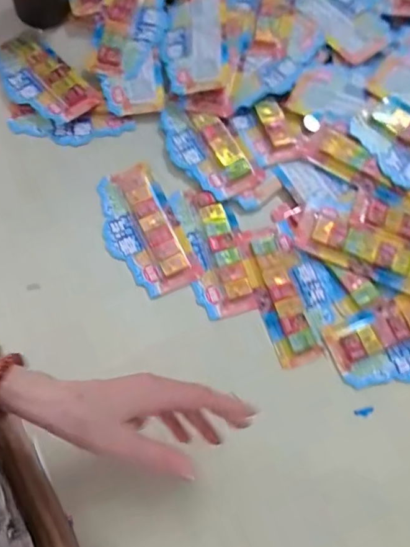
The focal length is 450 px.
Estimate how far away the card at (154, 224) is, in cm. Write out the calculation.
Endpoints: (113, 174), (171, 292)
Physical size ≈ 13.8 cm
Size in the image = sqrt((171 - 113)^2 + (292 - 174)^2) = 131 px
Distance from the camera = focal length * physical size / size in the image = 450 * 13.8 / 131 = 47.4 cm
